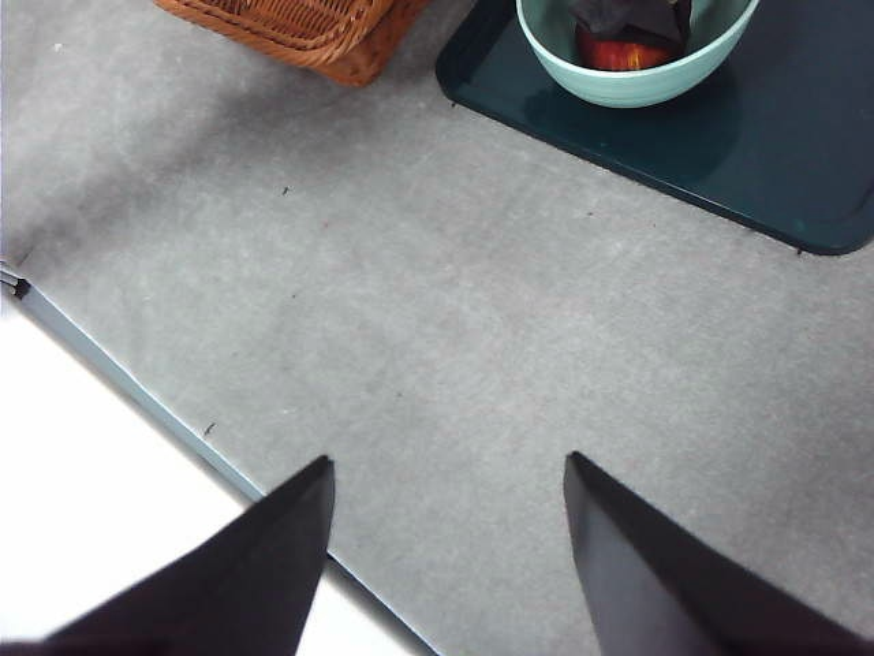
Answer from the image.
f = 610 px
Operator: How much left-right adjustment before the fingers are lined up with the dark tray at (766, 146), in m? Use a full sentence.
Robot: The left-right offset of the dark tray at (766, 146) with respect to the end effector is 0.163 m to the right.
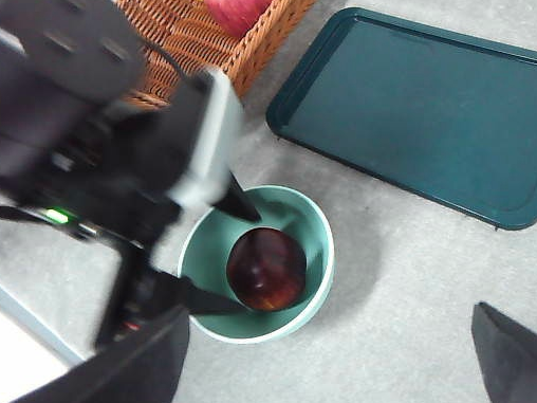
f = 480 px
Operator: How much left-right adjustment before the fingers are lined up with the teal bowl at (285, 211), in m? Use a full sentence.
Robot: The left-right offset of the teal bowl at (285, 211) with respect to the end effector is 0.037 m to the left.
